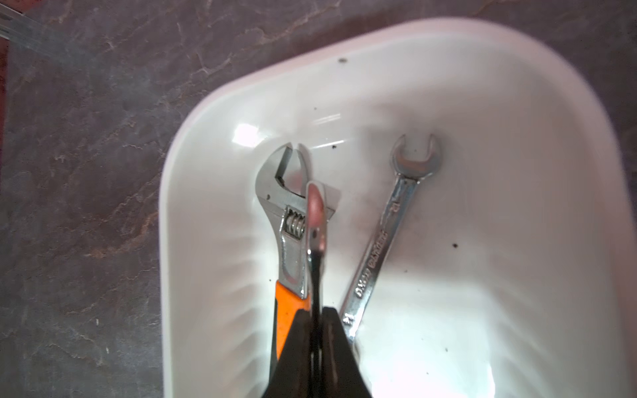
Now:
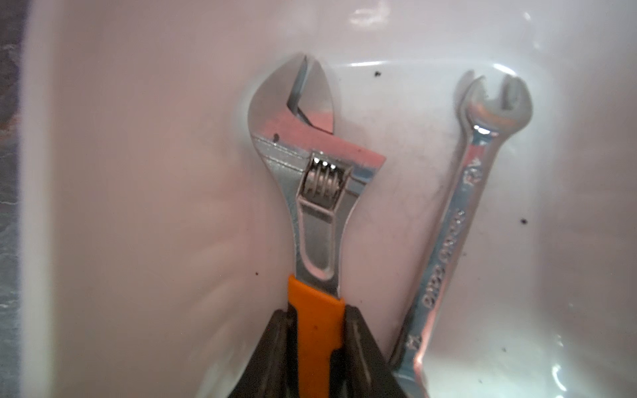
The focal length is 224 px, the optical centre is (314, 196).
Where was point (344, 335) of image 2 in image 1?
on the gripper
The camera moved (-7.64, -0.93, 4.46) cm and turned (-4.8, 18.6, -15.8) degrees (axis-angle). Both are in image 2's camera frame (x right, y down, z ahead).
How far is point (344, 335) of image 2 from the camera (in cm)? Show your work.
Same point in image 1: it moves with the camera, so can't triangulate
Depth ≈ 8.4 cm
